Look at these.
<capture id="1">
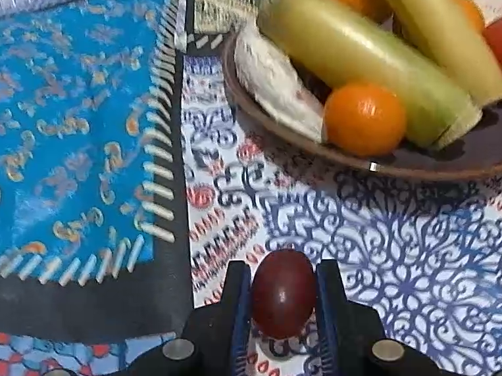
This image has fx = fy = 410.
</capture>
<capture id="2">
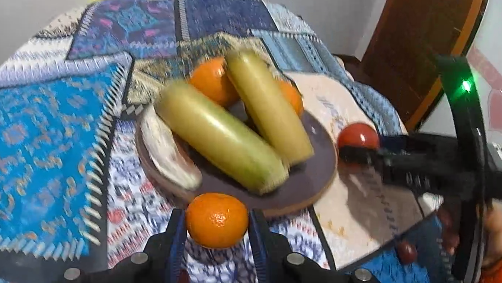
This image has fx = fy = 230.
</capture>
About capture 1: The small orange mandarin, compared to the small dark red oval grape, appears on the right side in the image.
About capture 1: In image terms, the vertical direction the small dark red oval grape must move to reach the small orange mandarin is up.
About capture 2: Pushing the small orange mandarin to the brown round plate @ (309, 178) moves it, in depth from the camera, farther
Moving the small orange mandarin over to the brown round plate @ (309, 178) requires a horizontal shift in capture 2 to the right.
